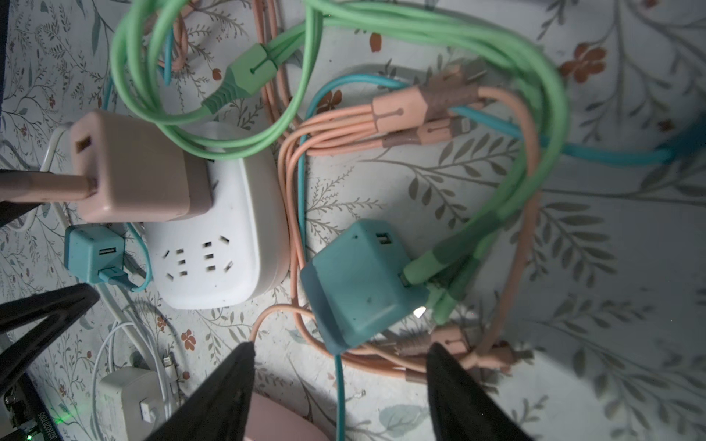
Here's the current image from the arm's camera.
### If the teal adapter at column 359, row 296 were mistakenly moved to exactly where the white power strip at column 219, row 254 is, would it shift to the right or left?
Left

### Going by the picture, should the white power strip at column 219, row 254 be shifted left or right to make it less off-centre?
Right

